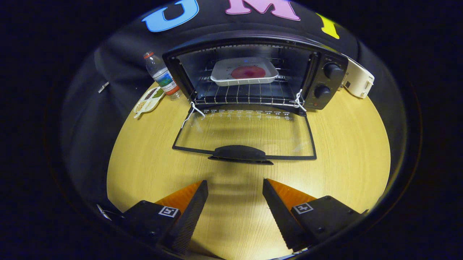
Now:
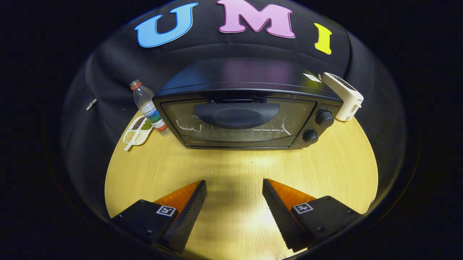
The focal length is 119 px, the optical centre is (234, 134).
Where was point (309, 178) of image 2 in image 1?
[319, 162]
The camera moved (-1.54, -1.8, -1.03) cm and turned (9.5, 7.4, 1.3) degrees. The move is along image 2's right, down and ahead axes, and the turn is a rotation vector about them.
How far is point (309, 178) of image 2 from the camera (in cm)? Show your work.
In image 1: (319, 162)
Lens distortion: too large to triangulate
Depth ≈ 21.2 cm
